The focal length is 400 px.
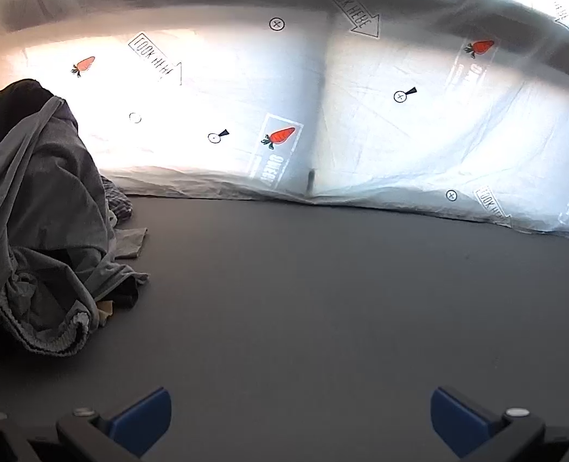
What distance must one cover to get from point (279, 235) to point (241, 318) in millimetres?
258

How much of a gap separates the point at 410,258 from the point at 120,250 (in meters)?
0.541

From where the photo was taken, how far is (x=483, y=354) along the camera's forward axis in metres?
0.511

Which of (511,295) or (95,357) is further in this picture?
(511,295)

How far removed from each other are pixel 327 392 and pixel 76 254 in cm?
39.5

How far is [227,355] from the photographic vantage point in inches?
19.02

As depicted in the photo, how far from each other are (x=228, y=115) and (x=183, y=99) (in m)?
0.101

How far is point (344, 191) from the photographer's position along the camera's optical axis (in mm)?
909

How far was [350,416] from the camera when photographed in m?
0.409

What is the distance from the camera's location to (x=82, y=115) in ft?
2.632

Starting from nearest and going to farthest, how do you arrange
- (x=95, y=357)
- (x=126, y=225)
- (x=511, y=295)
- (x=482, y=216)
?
(x=95, y=357) < (x=511, y=295) < (x=126, y=225) < (x=482, y=216)

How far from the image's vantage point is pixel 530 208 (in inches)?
35.93

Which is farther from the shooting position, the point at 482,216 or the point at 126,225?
the point at 482,216

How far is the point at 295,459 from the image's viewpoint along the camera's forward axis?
1.170 ft

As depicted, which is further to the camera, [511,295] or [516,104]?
[516,104]

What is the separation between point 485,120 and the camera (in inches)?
31.85

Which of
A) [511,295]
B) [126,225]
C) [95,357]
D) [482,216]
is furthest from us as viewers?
[482,216]

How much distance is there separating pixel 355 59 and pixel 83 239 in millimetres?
603

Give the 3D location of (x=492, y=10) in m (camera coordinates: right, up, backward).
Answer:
(0.426, 0.488, -0.676)

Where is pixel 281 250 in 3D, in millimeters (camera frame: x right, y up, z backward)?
(-5, -36, -728)

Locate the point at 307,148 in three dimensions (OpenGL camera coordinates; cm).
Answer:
(4.9, 17.9, -85.8)

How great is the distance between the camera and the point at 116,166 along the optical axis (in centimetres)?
87.4

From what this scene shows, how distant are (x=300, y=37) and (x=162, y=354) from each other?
63.0cm
